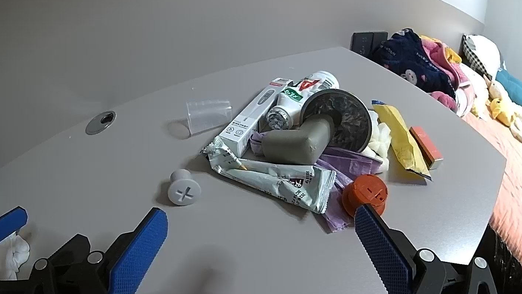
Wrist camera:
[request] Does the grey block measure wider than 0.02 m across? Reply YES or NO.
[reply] YES
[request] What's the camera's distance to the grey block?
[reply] 0.217 m
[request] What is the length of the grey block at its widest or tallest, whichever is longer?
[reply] 0.078 m
